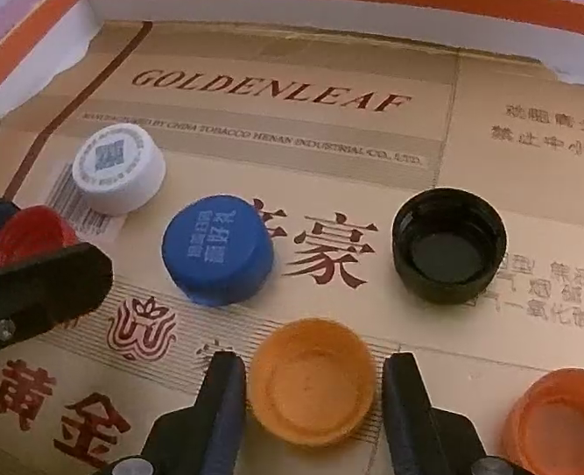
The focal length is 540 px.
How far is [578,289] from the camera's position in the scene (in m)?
0.14

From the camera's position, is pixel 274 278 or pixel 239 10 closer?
pixel 274 278

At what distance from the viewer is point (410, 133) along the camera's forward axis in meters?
0.18

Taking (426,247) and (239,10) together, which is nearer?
(426,247)

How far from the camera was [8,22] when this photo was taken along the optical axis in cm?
28.6

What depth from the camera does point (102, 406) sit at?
13.6cm

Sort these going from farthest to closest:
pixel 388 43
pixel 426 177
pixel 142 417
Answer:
pixel 388 43, pixel 426 177, pixel 142 417

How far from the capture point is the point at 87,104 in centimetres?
20.8

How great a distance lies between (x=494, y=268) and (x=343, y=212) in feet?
0.16

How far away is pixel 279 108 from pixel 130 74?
0.248ft

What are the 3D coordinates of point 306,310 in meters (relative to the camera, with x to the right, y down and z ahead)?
(0.004, 0.019, 0.143)

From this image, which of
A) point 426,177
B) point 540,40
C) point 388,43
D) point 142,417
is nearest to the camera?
point 142,417

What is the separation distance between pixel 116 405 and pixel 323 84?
13.5 centimetres

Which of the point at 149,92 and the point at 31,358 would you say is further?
the point at 149,92

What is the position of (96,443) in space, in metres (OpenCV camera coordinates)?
(-0.052, 0.055, 0.130)

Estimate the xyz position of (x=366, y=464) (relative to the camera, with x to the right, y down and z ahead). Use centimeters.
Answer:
(1.7, 5.4, 12.0)

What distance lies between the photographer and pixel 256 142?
0.18m

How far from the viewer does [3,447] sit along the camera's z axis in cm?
13.2

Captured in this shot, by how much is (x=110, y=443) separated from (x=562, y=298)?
0.13 m

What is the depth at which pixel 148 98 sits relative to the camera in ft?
0.68

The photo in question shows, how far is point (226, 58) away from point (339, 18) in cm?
5.0

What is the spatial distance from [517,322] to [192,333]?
8.8 centimetres

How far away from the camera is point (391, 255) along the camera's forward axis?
0.488ft
